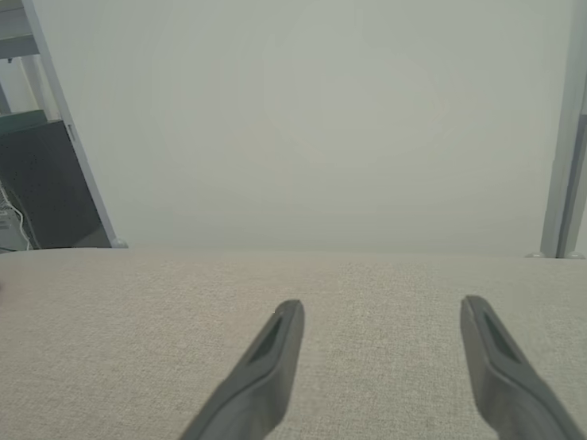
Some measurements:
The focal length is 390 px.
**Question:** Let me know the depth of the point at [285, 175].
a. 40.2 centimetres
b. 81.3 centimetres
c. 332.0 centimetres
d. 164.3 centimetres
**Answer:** b. 81.3 centimetres

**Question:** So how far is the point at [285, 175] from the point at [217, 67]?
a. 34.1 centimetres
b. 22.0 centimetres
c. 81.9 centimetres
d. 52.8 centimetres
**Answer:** b. 22.0 centimetres

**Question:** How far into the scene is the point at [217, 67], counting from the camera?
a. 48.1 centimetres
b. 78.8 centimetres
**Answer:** b. 78.8 centimetres

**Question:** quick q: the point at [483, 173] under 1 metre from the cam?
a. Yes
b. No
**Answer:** a. Yes

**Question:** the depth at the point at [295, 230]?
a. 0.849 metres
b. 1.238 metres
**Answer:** a. 0.849 metres

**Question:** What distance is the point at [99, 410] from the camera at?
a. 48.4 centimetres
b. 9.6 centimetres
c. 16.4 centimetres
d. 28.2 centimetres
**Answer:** d. 28.2 centimetres

